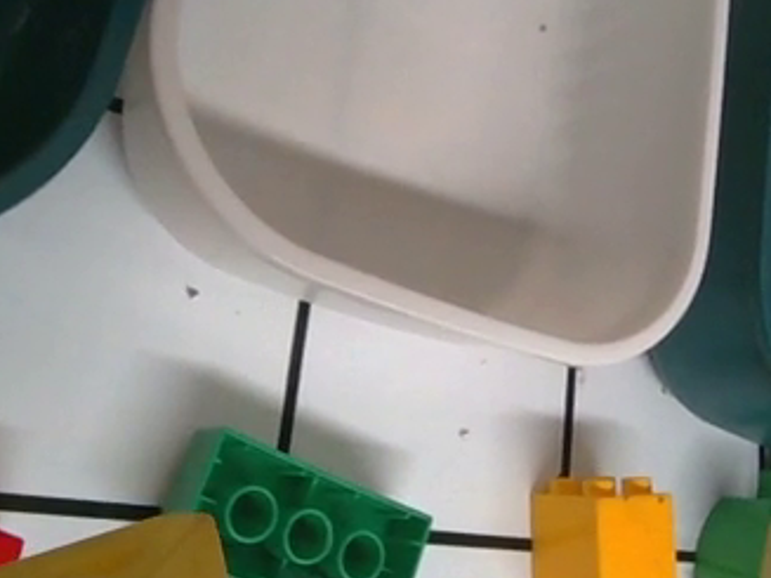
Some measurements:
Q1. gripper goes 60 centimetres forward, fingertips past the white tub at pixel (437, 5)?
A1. Yes

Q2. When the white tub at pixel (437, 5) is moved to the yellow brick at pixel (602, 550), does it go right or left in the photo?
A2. Right

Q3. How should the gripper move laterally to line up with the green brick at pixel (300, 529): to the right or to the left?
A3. Left

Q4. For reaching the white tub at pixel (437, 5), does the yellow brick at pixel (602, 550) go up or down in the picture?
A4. Up

